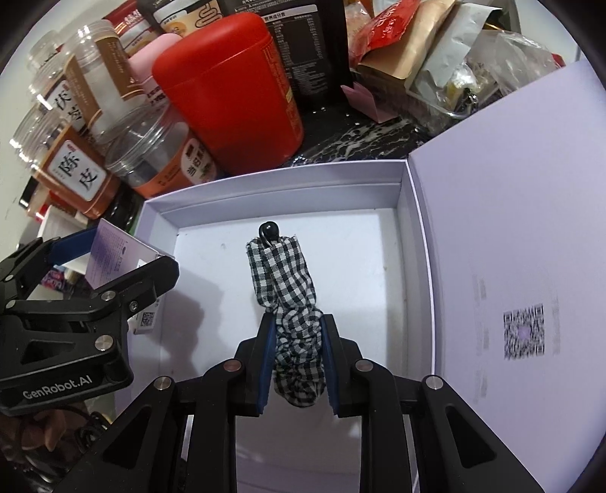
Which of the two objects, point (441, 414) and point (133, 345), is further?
point (133, 345)

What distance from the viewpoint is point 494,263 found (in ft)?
0.235

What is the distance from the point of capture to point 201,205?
0.611ft

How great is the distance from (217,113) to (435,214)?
0.167m

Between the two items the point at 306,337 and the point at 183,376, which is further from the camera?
the point at 183,376

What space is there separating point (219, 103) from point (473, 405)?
0.235 metres

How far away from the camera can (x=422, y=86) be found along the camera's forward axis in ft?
0.518

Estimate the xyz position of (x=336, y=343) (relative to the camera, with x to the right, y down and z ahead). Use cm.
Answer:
(1.5, 3.3, 8.7)

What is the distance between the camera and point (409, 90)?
6.28 inches

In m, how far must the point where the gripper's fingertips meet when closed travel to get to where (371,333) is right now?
0.056

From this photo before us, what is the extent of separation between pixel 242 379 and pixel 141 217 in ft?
0.586

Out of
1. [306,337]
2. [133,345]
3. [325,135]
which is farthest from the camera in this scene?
[325,135]

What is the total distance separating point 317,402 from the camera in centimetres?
14.2

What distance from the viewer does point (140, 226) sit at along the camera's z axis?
173 mm

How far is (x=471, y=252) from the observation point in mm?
82

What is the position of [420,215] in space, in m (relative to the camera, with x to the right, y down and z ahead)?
(0.066, -0.023, 0.112)

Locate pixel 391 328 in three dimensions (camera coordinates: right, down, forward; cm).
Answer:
(6.5, 4.8, 14.7)

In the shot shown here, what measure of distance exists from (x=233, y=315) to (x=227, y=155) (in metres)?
0.143

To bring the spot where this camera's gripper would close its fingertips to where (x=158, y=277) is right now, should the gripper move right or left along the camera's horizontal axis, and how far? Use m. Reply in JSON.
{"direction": "left", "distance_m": 0.071}

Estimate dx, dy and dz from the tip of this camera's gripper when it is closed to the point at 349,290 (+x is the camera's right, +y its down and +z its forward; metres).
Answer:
(0.036, -0.013, 0.034)

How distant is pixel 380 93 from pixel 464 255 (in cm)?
20.3

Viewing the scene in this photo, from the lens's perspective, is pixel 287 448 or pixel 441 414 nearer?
pixel 441 414

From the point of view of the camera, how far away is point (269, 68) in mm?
133

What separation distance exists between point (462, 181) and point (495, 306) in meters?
0.062

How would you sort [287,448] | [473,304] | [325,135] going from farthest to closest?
[325,135] > [287,448] > [473,304]

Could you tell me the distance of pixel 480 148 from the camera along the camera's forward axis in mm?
80

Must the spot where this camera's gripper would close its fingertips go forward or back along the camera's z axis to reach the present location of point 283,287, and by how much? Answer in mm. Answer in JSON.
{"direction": "back", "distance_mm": 24}
